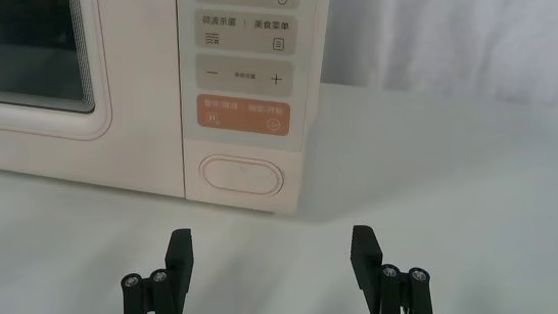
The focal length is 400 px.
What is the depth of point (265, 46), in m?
0.231
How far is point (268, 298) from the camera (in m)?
0.238
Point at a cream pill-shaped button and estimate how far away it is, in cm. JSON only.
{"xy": [231, 174], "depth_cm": 27.5}
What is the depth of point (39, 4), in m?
0.252
